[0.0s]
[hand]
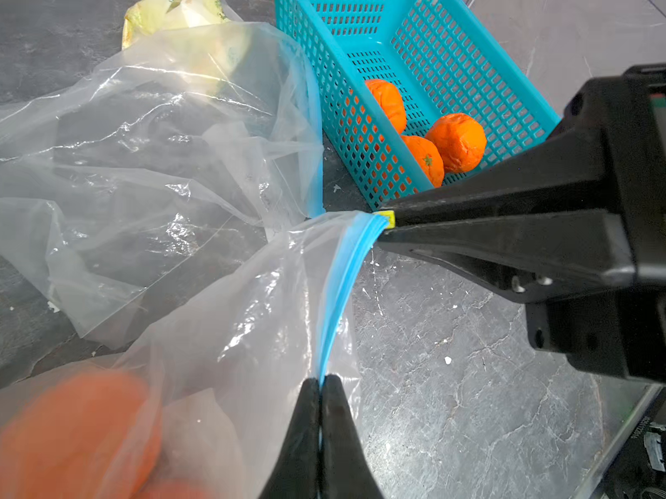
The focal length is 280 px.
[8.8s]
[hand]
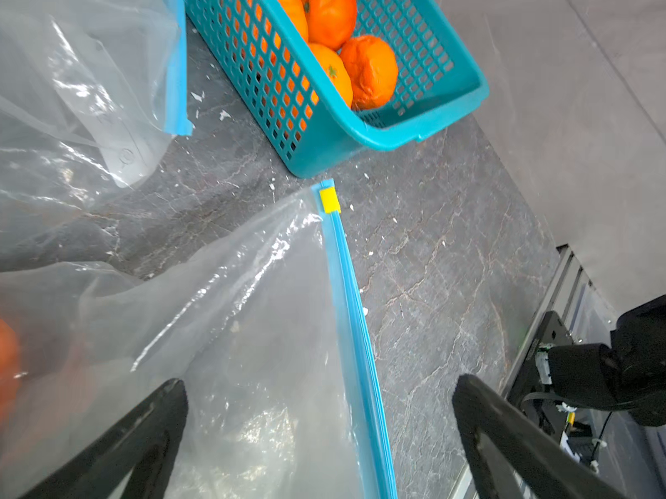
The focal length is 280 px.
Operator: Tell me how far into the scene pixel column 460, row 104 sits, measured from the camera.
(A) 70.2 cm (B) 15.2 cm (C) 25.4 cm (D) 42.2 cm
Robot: C
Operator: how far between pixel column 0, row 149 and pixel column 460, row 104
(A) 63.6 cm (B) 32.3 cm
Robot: B
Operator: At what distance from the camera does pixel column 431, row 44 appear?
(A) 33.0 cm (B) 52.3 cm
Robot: A
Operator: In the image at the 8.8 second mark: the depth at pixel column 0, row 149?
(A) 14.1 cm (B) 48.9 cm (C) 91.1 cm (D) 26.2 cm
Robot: A
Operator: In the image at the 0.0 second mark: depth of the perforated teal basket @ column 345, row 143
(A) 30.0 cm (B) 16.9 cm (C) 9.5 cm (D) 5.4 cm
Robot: A
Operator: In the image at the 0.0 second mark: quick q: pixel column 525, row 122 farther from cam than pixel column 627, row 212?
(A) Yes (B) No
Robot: A
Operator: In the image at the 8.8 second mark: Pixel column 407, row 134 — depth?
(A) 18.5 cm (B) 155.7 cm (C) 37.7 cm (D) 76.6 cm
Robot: A
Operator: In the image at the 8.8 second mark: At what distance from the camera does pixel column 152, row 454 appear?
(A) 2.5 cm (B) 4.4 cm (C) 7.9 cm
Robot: C
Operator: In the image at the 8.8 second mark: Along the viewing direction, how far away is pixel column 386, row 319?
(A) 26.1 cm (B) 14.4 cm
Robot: A
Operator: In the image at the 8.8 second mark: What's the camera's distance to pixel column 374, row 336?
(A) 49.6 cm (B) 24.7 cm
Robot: B
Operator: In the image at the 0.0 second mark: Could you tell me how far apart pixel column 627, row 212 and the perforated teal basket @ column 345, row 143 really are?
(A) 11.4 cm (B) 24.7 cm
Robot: B
